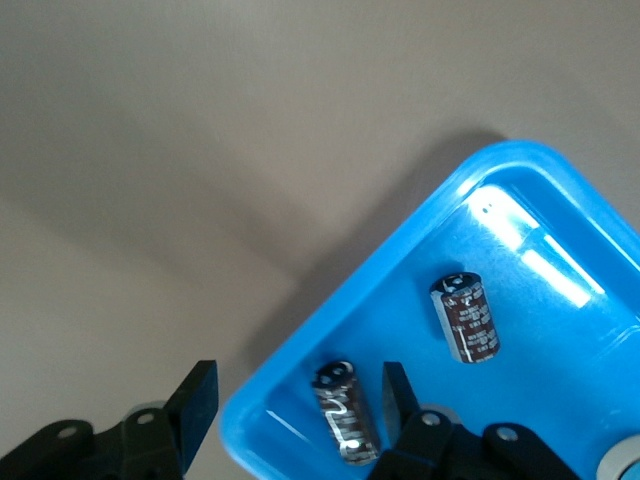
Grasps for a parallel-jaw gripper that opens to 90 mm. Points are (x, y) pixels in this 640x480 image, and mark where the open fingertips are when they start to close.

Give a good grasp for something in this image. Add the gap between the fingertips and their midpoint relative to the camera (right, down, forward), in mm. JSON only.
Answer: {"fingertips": [[420, 324], [500, 298]], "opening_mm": 51, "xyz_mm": [85, 42, 239]}

